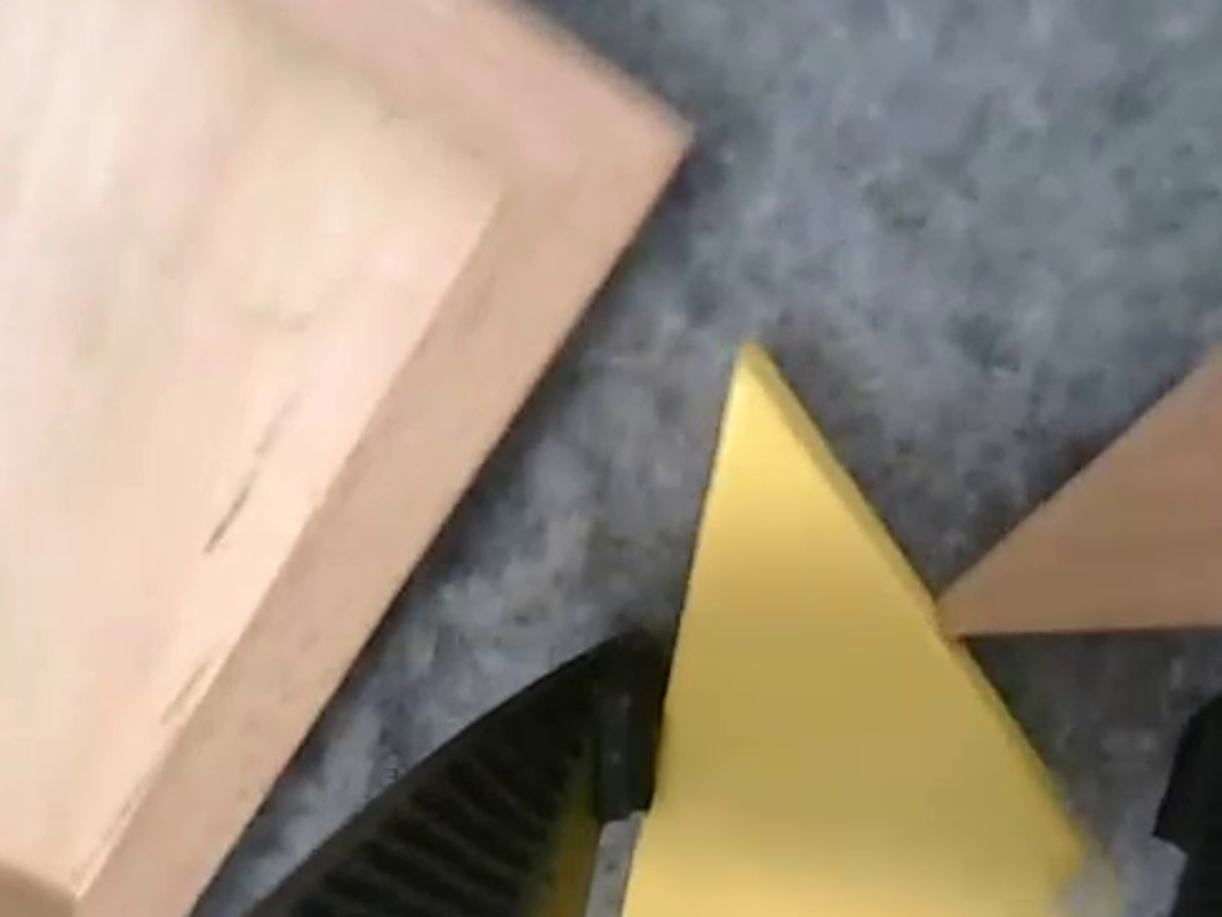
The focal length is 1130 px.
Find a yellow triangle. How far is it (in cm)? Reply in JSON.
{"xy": [857, 835], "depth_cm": 11.6}
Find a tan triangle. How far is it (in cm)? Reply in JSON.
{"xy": [1220, 515], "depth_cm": 9.9}
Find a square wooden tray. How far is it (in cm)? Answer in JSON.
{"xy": [275, 200], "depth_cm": 9.4}
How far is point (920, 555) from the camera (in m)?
0.110
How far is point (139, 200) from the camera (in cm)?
9.4
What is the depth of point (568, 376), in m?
0.103
